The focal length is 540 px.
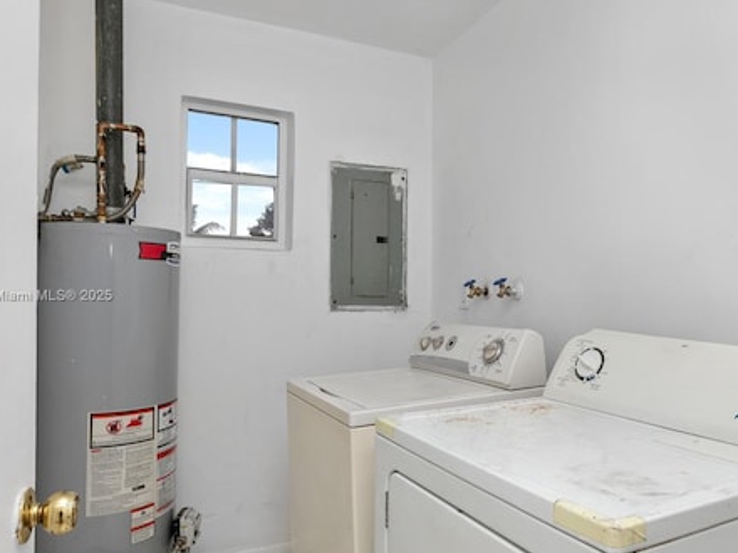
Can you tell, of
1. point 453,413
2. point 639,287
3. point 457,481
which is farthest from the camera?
point 639,287

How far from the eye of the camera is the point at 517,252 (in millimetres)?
2167

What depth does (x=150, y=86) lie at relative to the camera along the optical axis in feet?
8.02

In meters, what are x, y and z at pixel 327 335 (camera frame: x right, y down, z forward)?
(-0.19, 0.29, 2.66)

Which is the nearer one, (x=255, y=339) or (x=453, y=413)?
(x=453, y=413)

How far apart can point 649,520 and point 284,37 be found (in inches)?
101

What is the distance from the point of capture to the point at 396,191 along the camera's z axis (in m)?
2.85

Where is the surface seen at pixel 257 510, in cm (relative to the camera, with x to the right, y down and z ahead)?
(-50, 108, 253)

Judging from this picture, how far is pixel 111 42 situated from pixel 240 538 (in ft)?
6.96

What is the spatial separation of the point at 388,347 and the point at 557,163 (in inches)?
50.3

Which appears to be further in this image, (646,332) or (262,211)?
(262,211)

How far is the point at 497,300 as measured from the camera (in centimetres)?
230

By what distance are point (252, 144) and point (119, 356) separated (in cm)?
123

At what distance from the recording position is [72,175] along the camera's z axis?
2313mm

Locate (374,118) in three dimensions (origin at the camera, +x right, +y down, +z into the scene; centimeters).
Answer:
(4, -80, 280)

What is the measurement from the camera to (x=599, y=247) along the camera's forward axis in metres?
1.75

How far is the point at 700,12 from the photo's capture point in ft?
4.68

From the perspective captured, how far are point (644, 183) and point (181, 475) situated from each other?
218 centimetres

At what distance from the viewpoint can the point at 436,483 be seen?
3.38 feet

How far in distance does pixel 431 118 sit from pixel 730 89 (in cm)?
172

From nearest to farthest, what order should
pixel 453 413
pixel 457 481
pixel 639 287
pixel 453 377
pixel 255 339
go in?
pixel 457 481 < pixel 453 413 < pixel 639 287 < pixel 453 377 < pixel 255 339

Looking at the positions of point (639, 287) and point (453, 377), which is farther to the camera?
point (453, 377)

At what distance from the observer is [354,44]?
2776 mm
